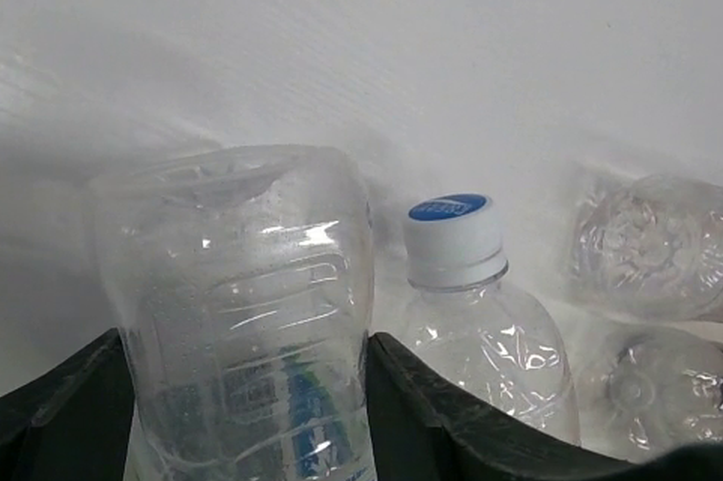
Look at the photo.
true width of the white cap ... 2.9 centimeters
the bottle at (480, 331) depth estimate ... 18.6 centimeters
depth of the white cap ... 17.6 centimeters
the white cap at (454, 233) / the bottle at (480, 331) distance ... 3.4 centimeters
